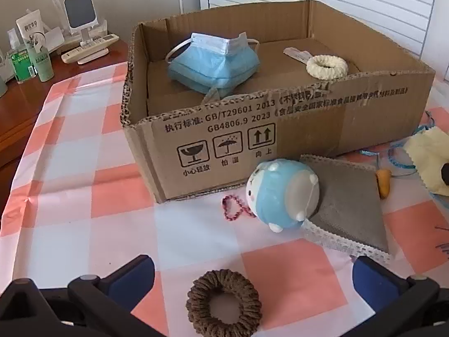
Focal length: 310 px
In a mirror-image copy of this photo, is the cream scrunchie at column 322, row 66 to the left or right of the blue face mask?
[A] left [B] right
Answer: [A]
Consider two claims. First: the blue face mask is farther from the lens than the brown knitted scrunchie at column 216, row 282. Second: the brown knitted scrunchie at column 216, row 282 is farther from the lens than the blue face mask. Which one is wrong, the first claim or the second claim?
[A] the second claim [B] the first claim
Answer: [A]
If you faced the camera, which of your ears, left or right, would be farther from the cream scrunchie at column 322, row 66?
[A] left [B] right
Answer: [B]
Relative to the pink-and-white checked cloth at column 81, row 210, is the camera's pointing error a rightward one?
[A] yes [B] no
Answer: [A]
